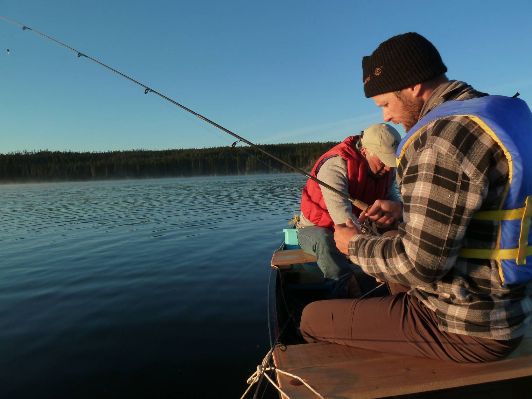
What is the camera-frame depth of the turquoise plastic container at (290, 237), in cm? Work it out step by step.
Edges: (290, 228), (290, 245)
Actual size parallel to the image plane ≈ 22.6 cm
Size in the image = 245 - 228 = 17 px
Focal length ≈ 370 px
Distance from the camera = focal length * actual size / size in the image = 370 * 22.6 / 17 = 491.9 cm
